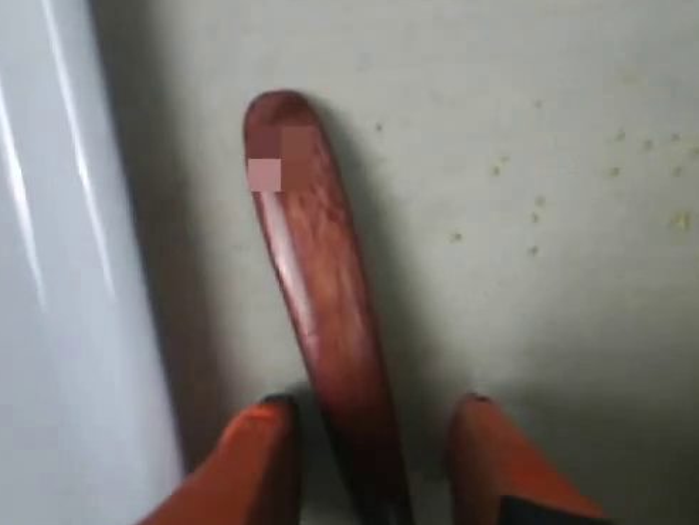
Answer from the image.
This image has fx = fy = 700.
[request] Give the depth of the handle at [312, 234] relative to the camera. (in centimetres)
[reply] 10.6 cm.
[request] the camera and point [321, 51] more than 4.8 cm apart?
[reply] Yes.
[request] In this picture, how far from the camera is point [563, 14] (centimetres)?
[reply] 11.5 cm.
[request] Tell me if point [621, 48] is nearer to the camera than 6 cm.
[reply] No.
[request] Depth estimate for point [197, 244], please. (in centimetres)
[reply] 11.7 cm.
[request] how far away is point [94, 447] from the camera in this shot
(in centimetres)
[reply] 11.8 cm.
